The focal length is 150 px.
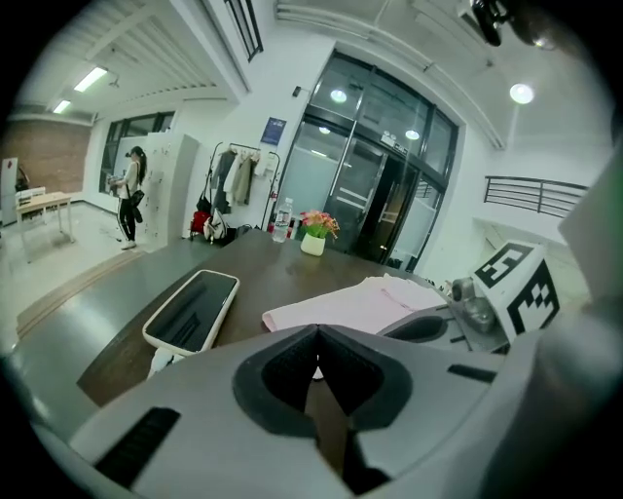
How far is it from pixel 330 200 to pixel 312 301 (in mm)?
2511

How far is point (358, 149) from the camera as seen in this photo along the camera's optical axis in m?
2.37

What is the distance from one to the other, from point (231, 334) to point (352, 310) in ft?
0.83

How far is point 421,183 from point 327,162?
2218 mm

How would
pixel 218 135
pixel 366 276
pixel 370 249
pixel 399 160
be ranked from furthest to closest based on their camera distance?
pixel 370 249
pixel 399 160
pixel 218 135
pixel 366 276

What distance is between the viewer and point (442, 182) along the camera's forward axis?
101.59 inches

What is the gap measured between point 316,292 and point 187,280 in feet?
0.93

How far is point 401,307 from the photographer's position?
39.8 centimetres

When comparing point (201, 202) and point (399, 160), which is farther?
point (399, 160)

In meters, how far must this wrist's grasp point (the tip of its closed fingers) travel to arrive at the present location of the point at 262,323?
0.15

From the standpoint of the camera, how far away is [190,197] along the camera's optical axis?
6.798ft

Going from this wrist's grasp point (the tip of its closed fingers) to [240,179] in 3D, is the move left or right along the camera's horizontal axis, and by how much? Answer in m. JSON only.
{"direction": "left", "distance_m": 0.959}

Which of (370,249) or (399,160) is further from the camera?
(370,249)

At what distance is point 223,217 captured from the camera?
222.6 cm

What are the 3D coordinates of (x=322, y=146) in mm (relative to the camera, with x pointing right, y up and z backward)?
(157, 1895, -2343)

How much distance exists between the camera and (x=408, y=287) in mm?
602

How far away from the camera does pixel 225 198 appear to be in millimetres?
1906

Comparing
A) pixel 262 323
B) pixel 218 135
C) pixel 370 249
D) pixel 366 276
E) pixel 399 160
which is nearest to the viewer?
pixel 262 323

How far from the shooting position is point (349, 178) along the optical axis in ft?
8.33

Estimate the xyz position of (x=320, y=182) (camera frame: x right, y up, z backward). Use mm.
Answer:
(123, 1252, -2553)

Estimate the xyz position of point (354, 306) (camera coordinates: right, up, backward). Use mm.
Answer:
(100, -136, -341)

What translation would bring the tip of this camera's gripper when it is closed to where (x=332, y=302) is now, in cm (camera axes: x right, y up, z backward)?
(3.5, -6.6, -21.8)

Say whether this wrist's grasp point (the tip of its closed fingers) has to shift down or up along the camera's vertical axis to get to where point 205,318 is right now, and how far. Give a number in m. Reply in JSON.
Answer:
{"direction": "down", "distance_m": 0.031}

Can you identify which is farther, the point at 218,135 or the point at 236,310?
the point at 218,135

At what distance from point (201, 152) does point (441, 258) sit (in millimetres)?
5433

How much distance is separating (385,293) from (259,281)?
403 mm

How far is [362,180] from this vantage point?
255.9 centimetres
